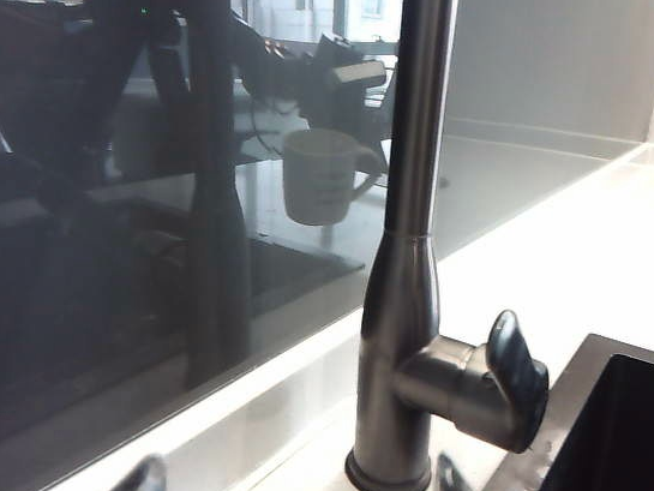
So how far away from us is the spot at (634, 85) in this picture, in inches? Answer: It's roughly 40.6 inches from the lens.
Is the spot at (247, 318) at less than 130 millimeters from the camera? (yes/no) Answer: No
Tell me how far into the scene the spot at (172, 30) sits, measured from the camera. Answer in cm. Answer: Looks like 22.0 centimeters.
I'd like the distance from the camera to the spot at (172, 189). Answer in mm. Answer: The spot at (172, 189) sits about 237 millimeters away.
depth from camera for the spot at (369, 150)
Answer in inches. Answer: I'd say 13.9 inches.
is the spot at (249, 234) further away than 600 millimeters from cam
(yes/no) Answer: No
